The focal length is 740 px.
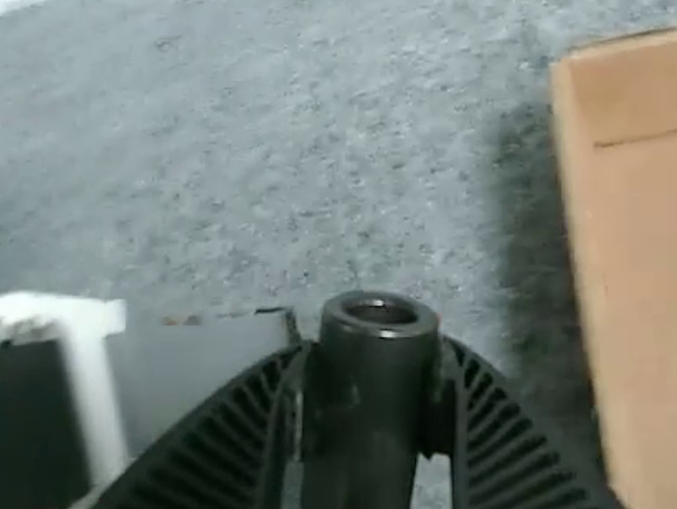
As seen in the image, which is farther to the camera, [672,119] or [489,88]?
[489,88]

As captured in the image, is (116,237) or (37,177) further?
(37,177)

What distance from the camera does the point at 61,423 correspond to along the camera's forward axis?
0.139 m

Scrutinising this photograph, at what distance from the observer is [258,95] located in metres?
0.310

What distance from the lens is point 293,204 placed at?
269 millimetres

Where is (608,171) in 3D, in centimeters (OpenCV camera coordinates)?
(8.6, -2.7, 23.1)

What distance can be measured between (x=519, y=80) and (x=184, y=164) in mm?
134

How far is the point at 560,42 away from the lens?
0.893 ft

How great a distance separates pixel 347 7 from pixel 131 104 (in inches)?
4.08

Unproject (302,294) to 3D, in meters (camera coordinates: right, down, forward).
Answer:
(-0.011, 0.013, 0.245)

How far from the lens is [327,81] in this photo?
0.988ft

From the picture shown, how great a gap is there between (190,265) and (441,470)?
0.390 feet

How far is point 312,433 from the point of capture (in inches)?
4.95

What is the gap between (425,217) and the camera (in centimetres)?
24.7

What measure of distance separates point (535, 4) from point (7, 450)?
245 millimetres

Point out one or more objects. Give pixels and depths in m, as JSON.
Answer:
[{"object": "sleeve", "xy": [367, 417], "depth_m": 0.120}]

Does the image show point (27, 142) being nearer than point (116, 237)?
No

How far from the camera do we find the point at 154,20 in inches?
14.40
